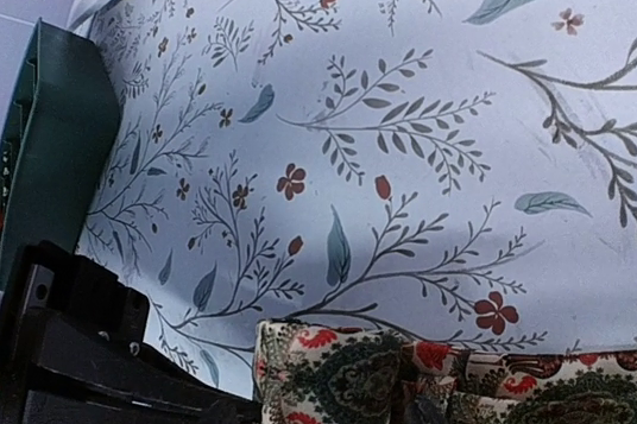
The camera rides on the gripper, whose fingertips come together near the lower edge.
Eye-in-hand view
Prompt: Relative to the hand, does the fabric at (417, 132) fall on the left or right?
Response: right

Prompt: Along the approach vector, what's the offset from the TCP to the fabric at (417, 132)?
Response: 0.081 m

